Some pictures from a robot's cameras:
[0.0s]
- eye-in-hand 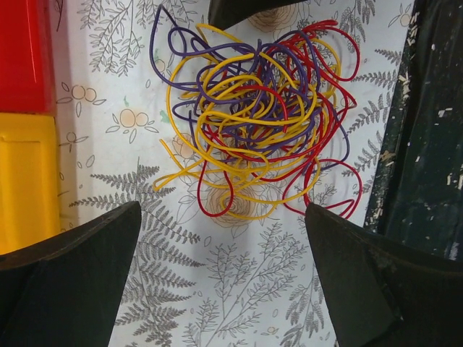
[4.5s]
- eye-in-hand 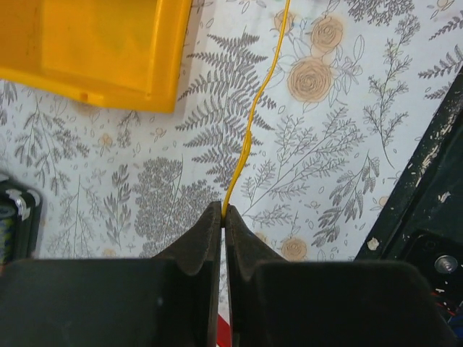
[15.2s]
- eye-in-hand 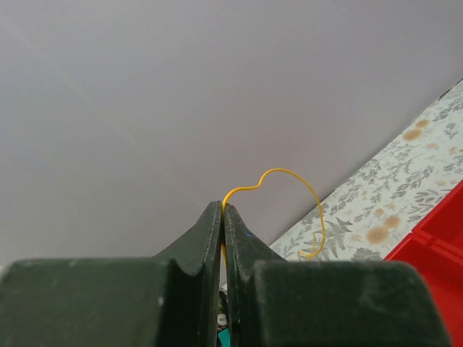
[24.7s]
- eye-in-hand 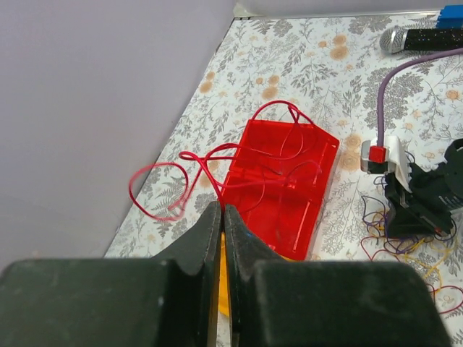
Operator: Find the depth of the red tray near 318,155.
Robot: Approx. 22.5 inches.
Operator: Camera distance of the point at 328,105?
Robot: Approx. 24.2 inches.
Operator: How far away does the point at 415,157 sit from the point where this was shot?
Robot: Approx. 19.7 inches.
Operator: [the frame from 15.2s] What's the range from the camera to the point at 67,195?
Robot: Approx. 21.9 inches.
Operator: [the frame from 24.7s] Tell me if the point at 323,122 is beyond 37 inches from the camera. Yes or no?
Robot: No.
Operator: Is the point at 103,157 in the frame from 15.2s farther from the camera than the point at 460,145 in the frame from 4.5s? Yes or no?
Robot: Yes.
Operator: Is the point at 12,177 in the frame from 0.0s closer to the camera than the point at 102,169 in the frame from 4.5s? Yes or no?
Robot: Yes.
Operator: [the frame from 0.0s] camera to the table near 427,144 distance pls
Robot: Approx. 9.2 inches.
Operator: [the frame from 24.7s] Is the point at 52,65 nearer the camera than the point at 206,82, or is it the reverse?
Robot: The point at 52,65.
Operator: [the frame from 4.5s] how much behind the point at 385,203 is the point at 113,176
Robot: Approx. 2.0 inches.
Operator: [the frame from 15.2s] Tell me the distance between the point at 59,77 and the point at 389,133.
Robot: Approx. 29.1 inches.
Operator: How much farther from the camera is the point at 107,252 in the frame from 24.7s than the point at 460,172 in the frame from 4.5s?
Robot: 18.1 inches.
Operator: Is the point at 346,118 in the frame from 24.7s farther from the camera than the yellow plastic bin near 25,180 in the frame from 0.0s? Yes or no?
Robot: Yes.
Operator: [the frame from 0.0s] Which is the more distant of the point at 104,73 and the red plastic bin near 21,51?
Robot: The point at 104,73.
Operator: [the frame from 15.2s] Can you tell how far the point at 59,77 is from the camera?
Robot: Approx. 18.9 inches.
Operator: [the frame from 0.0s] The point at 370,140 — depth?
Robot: Approx. 8.8 inches.
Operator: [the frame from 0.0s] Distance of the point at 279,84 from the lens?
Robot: Approx. 7.8 inches.
